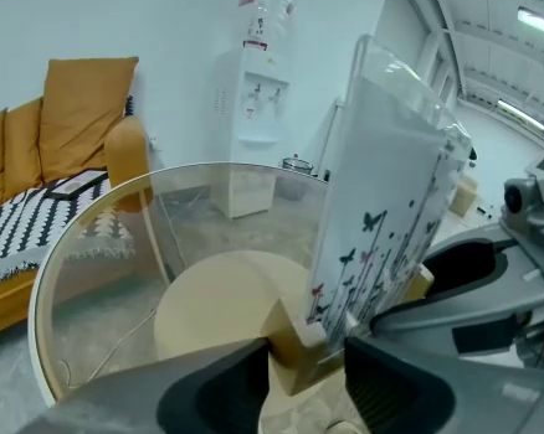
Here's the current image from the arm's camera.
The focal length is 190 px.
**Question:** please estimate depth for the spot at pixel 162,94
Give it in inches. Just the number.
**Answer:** 30.2

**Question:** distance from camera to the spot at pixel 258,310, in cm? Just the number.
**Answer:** 41.1

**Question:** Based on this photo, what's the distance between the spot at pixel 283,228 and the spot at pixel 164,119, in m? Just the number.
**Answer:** 0.808

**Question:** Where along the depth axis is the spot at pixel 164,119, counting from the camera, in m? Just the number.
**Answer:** 0.833

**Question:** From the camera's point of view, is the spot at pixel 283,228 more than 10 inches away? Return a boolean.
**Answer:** True

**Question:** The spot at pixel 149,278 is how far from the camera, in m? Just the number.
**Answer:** 0.457

